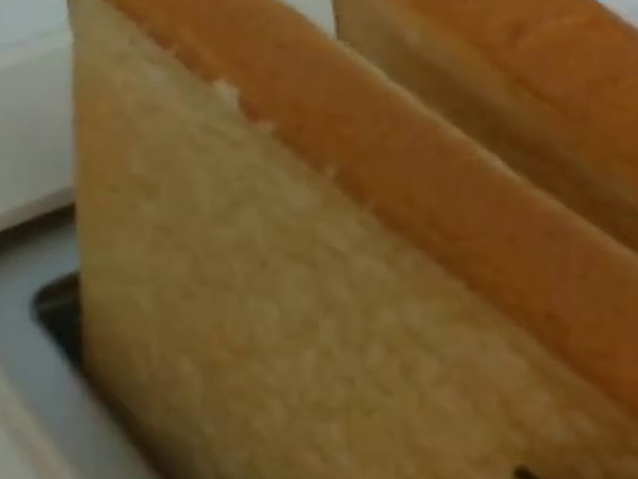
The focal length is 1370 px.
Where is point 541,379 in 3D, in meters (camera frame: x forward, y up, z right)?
(0.119, -0.012, 0.019)

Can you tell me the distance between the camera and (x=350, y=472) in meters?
0.147

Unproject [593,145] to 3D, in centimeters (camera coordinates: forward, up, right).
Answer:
(13.9, 0.9, 2.7)

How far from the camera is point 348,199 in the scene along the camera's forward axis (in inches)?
5.07

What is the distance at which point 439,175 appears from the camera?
5.13 inches

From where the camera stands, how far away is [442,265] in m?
0.123

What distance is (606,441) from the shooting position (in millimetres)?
116

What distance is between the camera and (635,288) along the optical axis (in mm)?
121

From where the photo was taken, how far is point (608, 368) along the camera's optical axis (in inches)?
4.55

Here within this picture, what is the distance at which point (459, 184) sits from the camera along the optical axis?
0.426ft

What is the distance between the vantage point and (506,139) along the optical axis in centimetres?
14.7

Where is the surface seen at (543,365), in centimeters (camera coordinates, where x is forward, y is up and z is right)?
(11.9, -1.1, 1.9)
